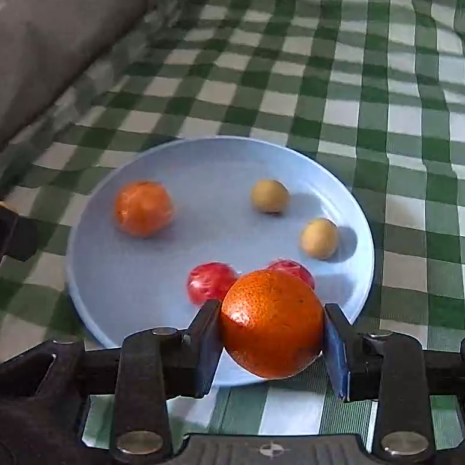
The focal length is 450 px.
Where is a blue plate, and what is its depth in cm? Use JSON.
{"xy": [126, 285], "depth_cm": 27.6}
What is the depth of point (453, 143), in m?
0.396
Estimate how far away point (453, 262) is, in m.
0.312
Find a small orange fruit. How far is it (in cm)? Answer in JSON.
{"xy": [143, 206], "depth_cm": 28.8}
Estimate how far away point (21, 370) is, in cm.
7.4
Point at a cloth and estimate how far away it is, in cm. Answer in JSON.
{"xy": [443, 3], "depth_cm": 52.2}
